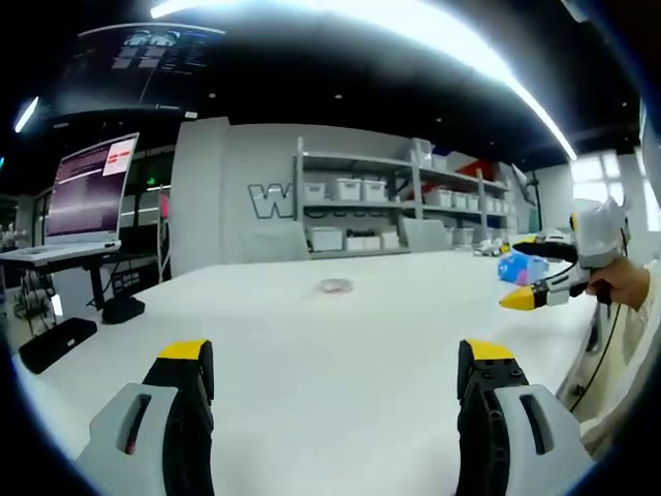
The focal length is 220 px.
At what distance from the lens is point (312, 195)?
257.4 cm

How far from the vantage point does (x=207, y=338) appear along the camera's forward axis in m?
0.234

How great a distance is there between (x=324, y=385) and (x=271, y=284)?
462 millimetres

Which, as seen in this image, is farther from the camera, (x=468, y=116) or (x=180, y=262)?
(x=468, y=116)

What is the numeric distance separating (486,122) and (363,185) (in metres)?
2.977

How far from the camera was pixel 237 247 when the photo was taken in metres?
2.736

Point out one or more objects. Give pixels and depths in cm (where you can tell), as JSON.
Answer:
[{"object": "small clear resealable bag", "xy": [334, 285]}, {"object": "laptop", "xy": [88, 196]}, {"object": "white table", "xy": [341, 351], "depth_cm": 22.1}, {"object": "blue packet", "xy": [516, 270], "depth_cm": 41.1}]

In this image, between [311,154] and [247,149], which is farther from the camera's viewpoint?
[247,149]

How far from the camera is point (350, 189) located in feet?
8.211

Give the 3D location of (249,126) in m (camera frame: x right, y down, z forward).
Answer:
(-1.290, -1.844, 2.744)

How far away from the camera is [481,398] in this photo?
0.052 m

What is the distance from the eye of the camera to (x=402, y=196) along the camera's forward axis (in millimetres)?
3516

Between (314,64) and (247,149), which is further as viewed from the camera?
(247,149)

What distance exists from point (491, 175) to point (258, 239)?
18.680 feet

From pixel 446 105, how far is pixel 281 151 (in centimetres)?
274.7

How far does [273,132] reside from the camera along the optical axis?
286.5 centimetres

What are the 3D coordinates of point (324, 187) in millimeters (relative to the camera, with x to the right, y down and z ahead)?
(-128, -760, 2628)

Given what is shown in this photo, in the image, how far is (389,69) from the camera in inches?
79.16
